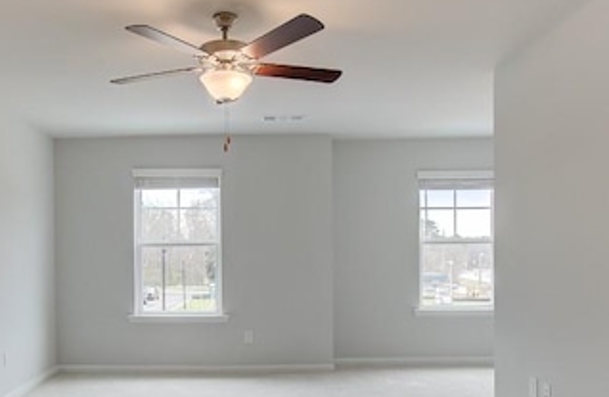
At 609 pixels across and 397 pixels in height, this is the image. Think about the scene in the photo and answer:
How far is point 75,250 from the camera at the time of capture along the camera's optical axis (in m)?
6.00

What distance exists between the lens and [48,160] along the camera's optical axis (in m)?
5.91

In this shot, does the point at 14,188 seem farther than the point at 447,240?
No

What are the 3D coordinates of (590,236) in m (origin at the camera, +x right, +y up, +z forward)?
(1.41, -0.21, 3.29)

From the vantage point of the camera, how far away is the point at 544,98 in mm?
3766

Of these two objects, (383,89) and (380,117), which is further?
(380,117)

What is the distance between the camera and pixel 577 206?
11.2 feet

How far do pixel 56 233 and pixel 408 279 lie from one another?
371cm

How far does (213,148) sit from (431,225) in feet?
8.07

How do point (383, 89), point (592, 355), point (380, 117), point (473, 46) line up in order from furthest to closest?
point (380, 117), point (383, 89), point (473, 46), point (592, 355)

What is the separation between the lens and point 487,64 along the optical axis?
14.0 ft

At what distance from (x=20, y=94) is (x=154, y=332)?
273 centimetres

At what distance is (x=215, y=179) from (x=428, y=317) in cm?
266

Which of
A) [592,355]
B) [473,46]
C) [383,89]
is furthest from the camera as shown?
[383,89]

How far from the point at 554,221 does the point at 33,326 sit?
14.1 feet

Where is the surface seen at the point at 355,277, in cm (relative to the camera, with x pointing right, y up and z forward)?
(52, -85, 660)

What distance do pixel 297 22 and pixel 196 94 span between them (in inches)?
90.0

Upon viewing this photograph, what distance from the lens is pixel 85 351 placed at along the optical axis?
591 cm

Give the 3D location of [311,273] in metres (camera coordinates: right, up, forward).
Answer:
(0.05, -0.76, 6.24)

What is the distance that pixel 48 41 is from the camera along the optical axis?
3367mm

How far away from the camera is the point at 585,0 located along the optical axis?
3.32 m

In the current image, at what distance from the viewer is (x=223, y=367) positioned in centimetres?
607
